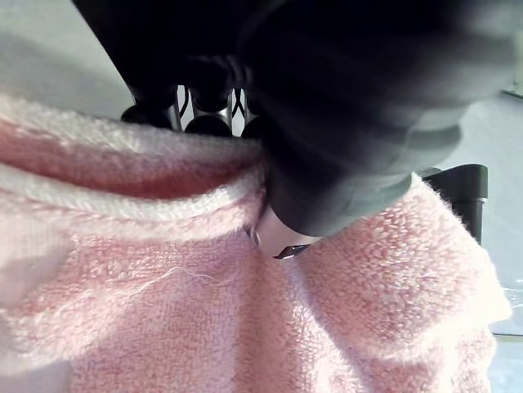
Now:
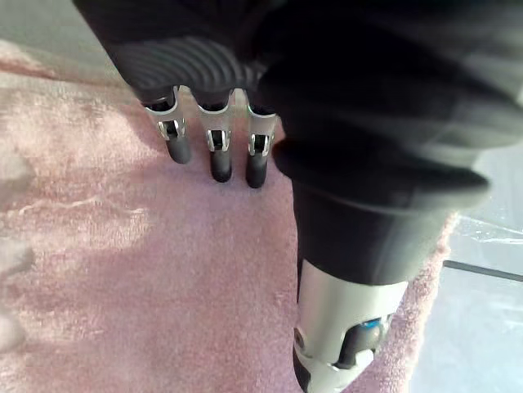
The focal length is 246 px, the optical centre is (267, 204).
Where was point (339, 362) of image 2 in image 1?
on the gripper
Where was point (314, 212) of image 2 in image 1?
on the gripper
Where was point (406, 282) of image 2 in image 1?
on the gripper
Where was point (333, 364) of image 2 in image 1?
on the gripper
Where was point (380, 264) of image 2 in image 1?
on the gripper
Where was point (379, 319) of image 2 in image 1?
on the gripper
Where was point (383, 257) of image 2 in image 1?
on the gripper
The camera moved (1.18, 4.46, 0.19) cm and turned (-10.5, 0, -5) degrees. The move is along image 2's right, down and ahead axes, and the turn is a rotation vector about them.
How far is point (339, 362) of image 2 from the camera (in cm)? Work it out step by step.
Same point in image 1: it moves with the camera, so can't triangulate
Depth ≈ 8.5 cm
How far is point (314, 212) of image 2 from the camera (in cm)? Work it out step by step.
Same point in image 1: it moves with the camera, so can't triangulate
Depth ≈ 6.3 cm
